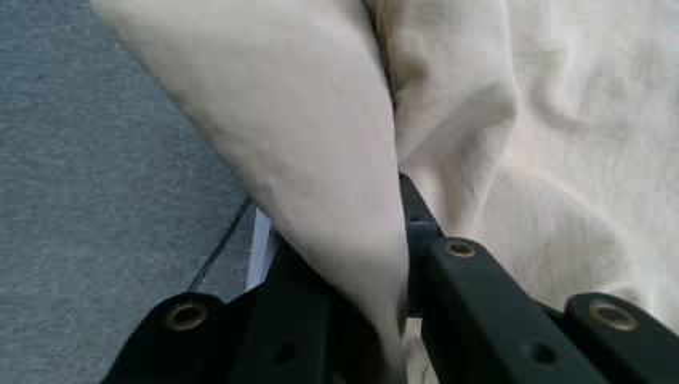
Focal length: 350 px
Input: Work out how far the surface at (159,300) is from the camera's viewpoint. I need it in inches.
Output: 28.5 inches
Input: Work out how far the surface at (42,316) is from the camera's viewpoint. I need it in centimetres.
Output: 67.3 centimetres
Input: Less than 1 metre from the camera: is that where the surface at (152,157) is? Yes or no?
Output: yes
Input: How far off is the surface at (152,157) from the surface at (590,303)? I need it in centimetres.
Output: 83.1 centimetres
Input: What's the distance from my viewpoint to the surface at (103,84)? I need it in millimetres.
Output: 751 millimetres
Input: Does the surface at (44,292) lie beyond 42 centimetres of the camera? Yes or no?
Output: yes
